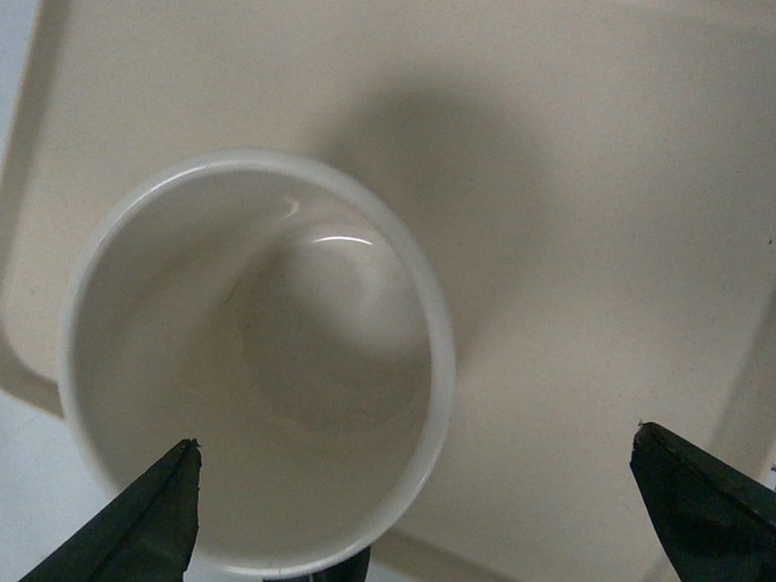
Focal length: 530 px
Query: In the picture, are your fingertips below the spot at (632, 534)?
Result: no
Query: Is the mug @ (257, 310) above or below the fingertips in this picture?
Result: above
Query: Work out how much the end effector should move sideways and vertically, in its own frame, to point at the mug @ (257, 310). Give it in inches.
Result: left: 1.7 inches, down: 1.1 inches
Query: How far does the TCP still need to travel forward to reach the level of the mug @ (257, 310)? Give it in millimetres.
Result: approx. 103 millimetres
